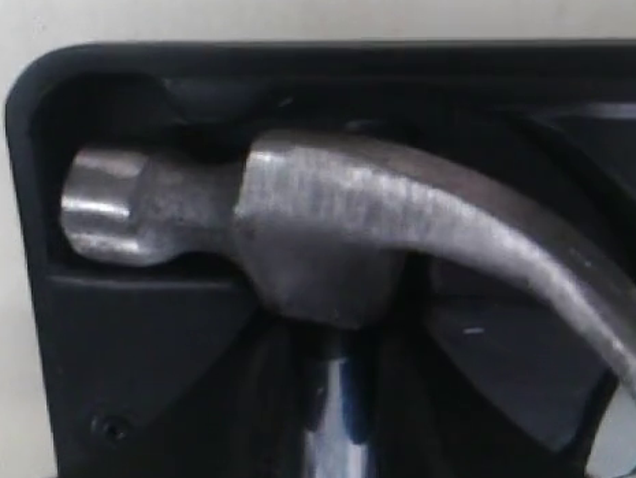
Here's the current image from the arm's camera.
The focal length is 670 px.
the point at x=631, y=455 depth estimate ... 13.8 centimeters
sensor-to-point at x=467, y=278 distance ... 12.8 centimeters
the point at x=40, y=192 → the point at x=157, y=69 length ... 3.1 centimeters
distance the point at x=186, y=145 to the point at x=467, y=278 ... 5.8 centimeters
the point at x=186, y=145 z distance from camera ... 11.8 centimeters
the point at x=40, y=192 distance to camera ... 12.0 centimeters
